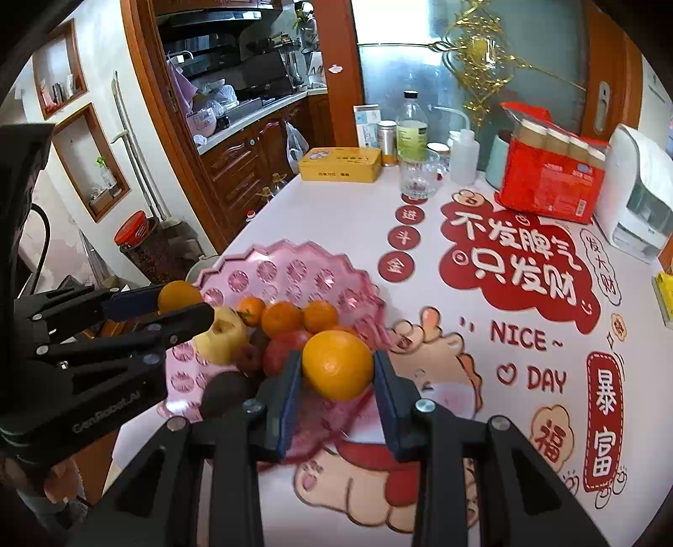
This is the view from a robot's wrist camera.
If I'm looking through this camera, how far away is the spot at pixel (x=167, y=343)? Report lengths in centimeters. Spell it out.
Answer: Ten centimetres.
Let me know the depth of the spot at pixel (x=147, y=349). Report lengths in centimeters. Spell it out.
Answer: Nine centimetres.
does the camera sit more than 120 centimetres from the spot at pixel (x=410, y=150)
Answer yes or no.
Answer: No.
What's the 3D distance the spot at pixel (x=544, y=177) to the spot at pixel (x=147, y=349)? Report lengths in centimeters. Spell it out.
Answer: Sixty-one centimetres.
The spot at pixel (x=260, y=267) vs the spot at pixel (x=170, y=265), which is nearer the lens?
Answer: The spot at pixel (x=260, y=267).
